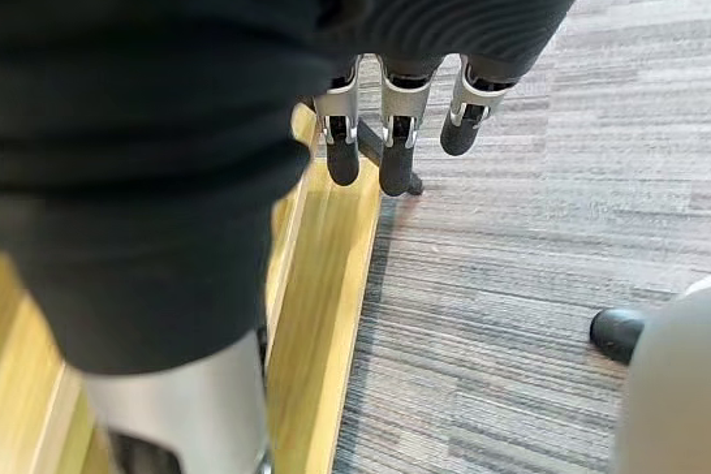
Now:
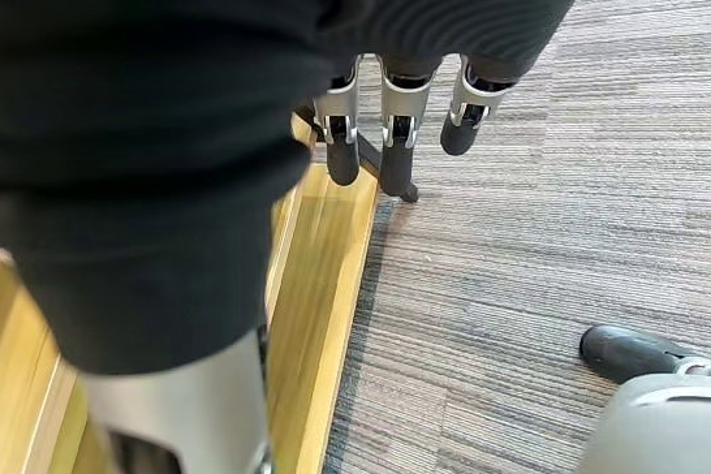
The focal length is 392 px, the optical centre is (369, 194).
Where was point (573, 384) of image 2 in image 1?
[585, 369]
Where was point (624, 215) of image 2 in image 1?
[629, 199]
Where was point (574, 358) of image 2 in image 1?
[585, 343]
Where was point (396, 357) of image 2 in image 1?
[405, 348]
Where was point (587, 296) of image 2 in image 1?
[596, 280]
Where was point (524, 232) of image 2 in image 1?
[529, 220]
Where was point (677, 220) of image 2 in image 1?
[683, 203]
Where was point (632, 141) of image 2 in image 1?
[635, 126]
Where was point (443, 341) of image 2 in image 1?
[452, 331]
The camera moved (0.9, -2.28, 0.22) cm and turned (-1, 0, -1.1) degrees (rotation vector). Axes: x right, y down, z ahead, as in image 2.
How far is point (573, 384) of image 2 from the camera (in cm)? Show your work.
Match in image 1: (585, 369)
Lens distortion: small
Without the rotation = (585, 369) rotated by (1, 0, 1.1) degrees = (580, 365)
Shift in y = 365 - 384 = -19 px
Pixels from centre = 365 - 194 = 171 px
Depth = (focal length * move down - pixels from centre * move ahead) / shift = (392 * (-2.28) - 171 * 0.22) / (-19) = (-893.76 - 37.62) / (-19) = -931.38 / (-19) = 49.0 cm
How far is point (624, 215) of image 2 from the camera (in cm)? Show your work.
Match in image 1: (629, 199)
Lens distortion: small
Without the rotation = (629, 199) rotated by (1, 0, 1.1) degrees = (629, 197)
Shift in y = 197 - 215 = -18 px
Pixels from centre = 197 - 194 = 3 px
Depth = (focal length * move down - pixels from centre * move ahead) / shift = (392 * (-2.28) - 3 * 0.22) / (-18) = (-893.76 - 0.66) / (-18) = -894.42 / (-18) = 49.7 cm
